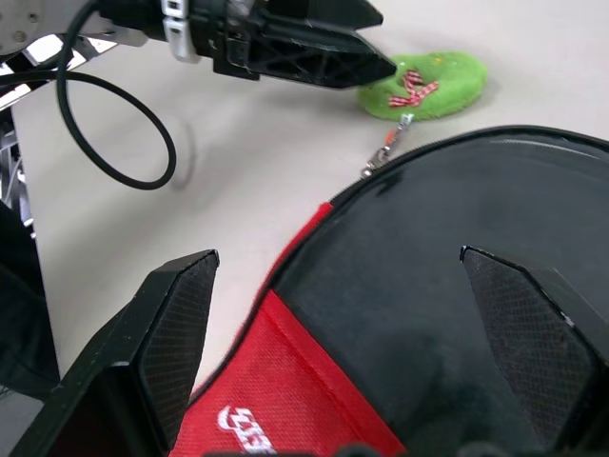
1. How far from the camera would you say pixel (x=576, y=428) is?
Approximately 2.5 in
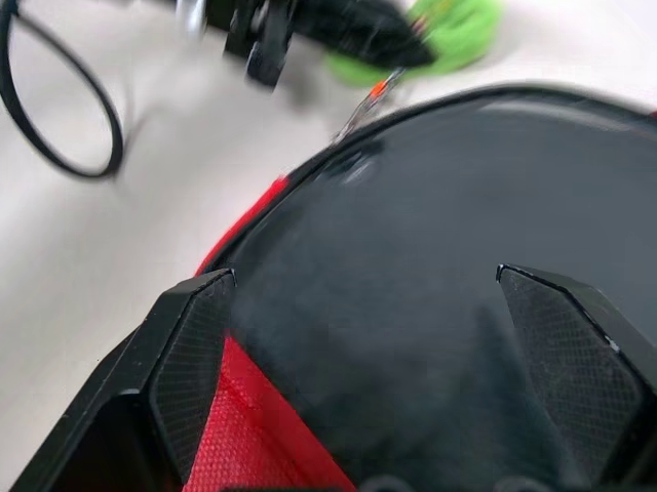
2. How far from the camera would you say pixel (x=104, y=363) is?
Approximately 2.5 in
